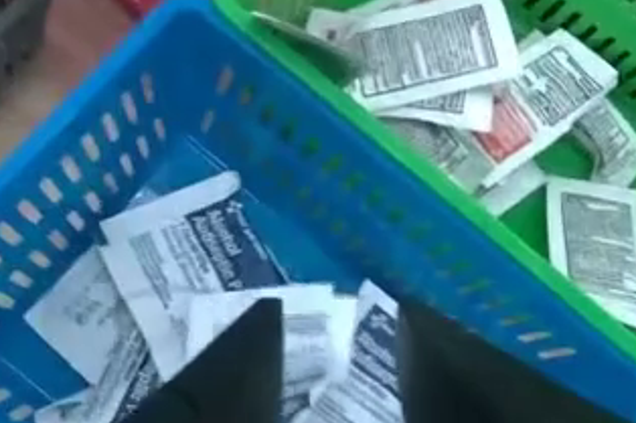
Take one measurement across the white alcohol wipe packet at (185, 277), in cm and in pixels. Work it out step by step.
True size ≈ 4.2 cm
Opposite edges: (129, 302), (262, 244)
Size in the image = √((262 - 129)² + (302 - 244)²) = 145 px
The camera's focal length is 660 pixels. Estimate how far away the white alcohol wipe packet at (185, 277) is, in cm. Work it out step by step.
Depth = focal length × true size / size in the image = 660 × 4.2 / 145 = 19.1 cm
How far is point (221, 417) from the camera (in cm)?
6.6
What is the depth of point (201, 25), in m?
0.156
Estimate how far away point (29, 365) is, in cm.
18.2
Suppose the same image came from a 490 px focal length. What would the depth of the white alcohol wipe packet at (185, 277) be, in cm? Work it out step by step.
Depth = focal length × true size / size in the image = 490 × 4.2 / 145 = 14.2 cm
